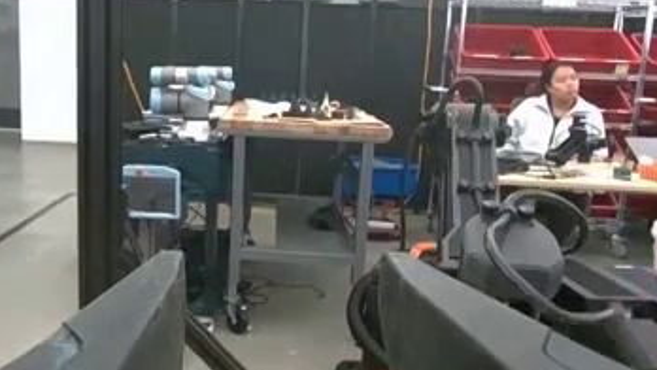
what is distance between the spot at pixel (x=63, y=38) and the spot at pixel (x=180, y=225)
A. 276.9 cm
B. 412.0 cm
A
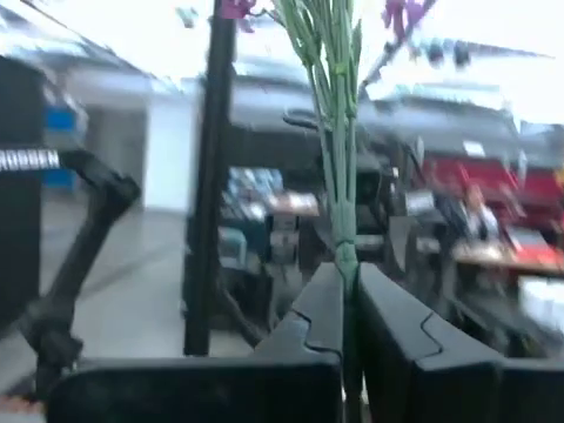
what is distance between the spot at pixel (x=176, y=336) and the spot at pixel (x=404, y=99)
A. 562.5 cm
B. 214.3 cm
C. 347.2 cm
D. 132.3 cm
C
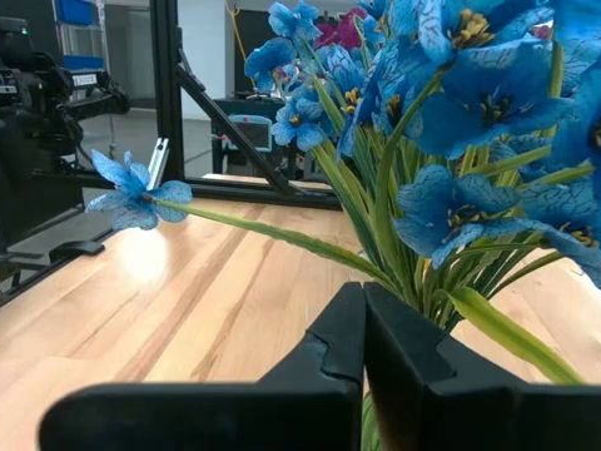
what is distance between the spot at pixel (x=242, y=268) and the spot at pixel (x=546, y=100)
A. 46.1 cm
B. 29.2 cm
A
